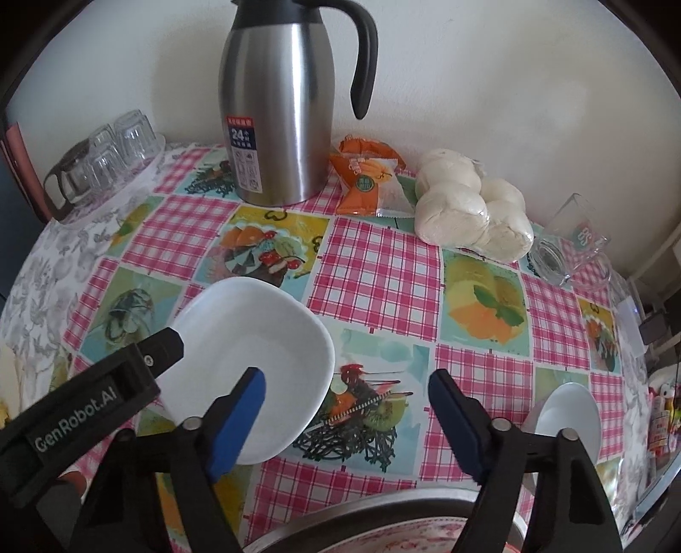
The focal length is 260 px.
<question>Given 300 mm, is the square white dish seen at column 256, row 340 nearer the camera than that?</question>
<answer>yes</answer>
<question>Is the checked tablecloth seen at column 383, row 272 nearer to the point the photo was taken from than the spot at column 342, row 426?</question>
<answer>no</answer>
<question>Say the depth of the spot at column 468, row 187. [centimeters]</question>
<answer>approximately 23.4 cm</answer>
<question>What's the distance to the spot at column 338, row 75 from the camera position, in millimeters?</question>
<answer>approximately 267 mm</answer>
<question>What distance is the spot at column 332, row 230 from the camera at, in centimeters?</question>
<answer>approximately 27.9 cm</answer>
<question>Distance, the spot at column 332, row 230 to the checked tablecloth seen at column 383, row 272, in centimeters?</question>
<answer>approximately 7.6 cm</answer>
